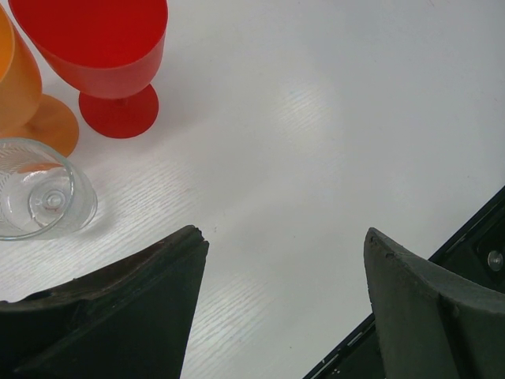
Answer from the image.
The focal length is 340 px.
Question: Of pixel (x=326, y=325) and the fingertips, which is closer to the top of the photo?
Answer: The fingertips.

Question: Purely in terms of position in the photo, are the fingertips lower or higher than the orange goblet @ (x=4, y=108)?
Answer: Lower.

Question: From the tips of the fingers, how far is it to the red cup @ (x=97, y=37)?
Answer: Approx. 169 millimetres.

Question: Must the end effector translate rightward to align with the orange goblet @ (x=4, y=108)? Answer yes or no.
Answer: No.

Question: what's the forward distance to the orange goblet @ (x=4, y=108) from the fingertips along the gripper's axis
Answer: Approx. 80 millimetres.

